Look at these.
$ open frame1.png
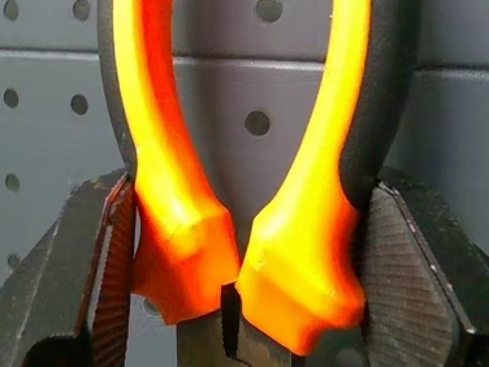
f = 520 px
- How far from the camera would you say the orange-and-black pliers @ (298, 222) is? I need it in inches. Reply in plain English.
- The camera is 3.2 inches from the orange-and-black pliers @ (298, 222).
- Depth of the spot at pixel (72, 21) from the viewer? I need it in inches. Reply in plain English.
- 4.9 inches from the camera.
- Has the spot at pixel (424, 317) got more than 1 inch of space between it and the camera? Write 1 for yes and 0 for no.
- 1
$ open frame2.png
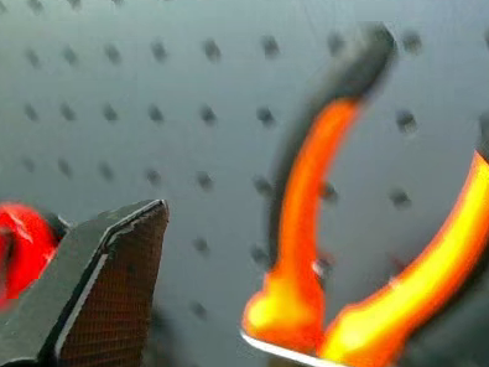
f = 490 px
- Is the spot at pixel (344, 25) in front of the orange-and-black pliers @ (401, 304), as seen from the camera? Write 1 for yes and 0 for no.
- 0
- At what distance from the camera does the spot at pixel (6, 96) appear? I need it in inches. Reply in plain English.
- 9.3 inches from the camera.
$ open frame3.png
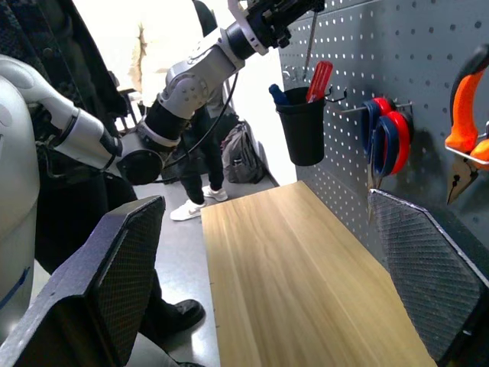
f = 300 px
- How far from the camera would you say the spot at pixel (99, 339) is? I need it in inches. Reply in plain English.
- The camera is 2.5 inches from the spot at pixel (99, 339).
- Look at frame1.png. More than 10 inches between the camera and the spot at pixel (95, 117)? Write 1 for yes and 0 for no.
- 0
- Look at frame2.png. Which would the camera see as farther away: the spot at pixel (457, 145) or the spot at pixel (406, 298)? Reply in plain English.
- That's the spot at pixel (457, 145).
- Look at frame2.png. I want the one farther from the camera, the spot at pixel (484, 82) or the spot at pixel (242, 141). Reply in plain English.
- My answer is the spot at pixel (242, 141).
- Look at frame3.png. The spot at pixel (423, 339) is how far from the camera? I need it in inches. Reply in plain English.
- 3.0 inches from the camera.
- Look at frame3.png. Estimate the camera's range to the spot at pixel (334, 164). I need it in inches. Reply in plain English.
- Estimated at 24.1 inches.
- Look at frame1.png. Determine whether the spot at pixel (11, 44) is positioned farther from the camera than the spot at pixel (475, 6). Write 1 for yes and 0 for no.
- 1
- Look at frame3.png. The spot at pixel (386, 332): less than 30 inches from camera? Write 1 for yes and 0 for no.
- 1
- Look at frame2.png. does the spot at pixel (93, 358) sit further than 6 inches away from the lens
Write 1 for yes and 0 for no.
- 0
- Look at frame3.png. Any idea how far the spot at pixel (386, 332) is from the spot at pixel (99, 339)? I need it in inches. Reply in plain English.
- They're about 16.7 inches apart.
